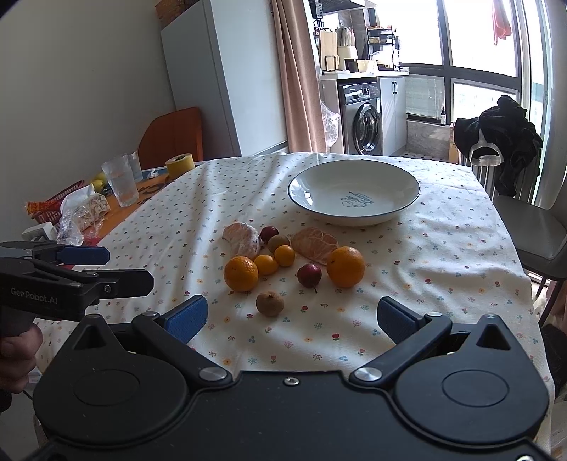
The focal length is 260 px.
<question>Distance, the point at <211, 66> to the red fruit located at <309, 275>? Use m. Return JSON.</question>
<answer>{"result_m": 1.146}</answer>
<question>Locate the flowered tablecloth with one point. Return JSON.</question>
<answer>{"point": [442, 255]}</answer>
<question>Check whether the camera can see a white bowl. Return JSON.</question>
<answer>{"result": true}</answer>
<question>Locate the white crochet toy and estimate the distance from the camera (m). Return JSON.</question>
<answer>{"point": null, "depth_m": null}</answer>
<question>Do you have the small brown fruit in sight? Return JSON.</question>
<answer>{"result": true}</answer>
